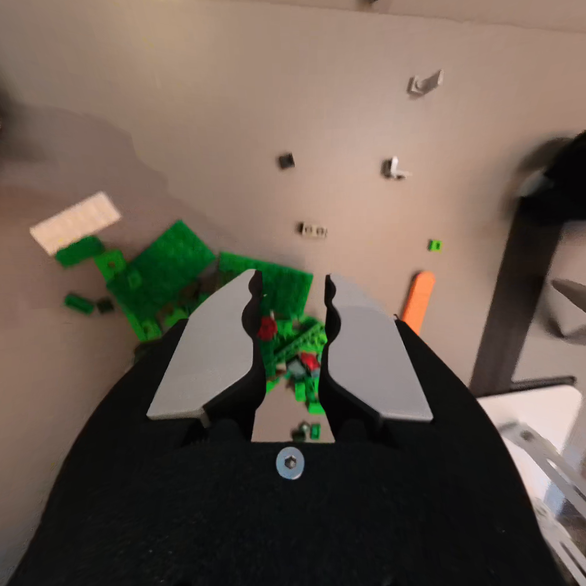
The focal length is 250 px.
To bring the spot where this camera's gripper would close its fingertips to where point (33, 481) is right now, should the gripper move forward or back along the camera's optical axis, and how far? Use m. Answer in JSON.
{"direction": "forward", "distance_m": 0.055}

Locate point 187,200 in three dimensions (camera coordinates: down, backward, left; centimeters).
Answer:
(-5.8, -15.4, 6.6)

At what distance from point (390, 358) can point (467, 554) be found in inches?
1.72

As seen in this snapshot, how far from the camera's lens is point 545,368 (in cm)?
24.4

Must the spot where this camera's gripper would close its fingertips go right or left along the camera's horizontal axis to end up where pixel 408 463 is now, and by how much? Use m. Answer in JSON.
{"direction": "right", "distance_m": 0.023}

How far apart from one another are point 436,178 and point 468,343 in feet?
0.482

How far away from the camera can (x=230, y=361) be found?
2.98 inches

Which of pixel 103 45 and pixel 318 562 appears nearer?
pixel 318 562

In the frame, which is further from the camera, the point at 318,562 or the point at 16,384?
the point at 16,384

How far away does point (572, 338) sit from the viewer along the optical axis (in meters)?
0.216

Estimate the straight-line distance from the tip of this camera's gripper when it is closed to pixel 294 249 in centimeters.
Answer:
3.6

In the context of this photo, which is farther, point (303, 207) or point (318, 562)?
point (303, 207)

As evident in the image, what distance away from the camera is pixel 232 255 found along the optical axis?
16.4cm

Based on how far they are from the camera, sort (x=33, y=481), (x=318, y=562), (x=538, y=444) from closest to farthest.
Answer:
(x=318, y=562)
(x=33, y=481)
(x=538, y=444)

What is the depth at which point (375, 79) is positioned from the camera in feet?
0.486

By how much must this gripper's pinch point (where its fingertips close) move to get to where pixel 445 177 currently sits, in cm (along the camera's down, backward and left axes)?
(-7.1, -2.9, -10.6)

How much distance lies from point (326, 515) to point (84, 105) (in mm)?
203

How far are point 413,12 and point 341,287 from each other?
6.80 inches

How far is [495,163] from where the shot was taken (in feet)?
0.572

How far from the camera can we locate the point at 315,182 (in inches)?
6.35

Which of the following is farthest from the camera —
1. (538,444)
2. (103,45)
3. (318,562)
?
(538,444)

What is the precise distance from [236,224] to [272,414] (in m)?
0.161

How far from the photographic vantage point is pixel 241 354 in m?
0.078

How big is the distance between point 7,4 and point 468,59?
9.70 inches

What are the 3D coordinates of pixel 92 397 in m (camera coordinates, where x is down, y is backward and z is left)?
(0.078, -0.184, 0.151)

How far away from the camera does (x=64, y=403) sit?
18.3 cm

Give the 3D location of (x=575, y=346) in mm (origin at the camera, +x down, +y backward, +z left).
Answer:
(53, -242, -278)
